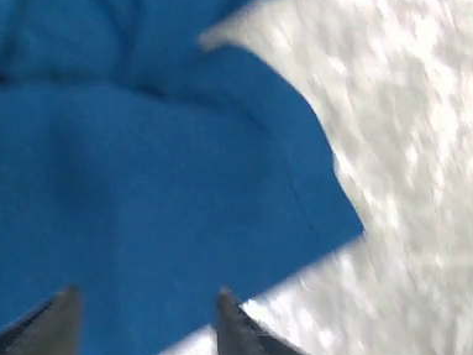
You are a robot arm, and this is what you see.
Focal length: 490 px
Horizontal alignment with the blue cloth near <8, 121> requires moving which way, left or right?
left
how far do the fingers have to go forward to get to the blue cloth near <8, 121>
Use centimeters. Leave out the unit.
11.4
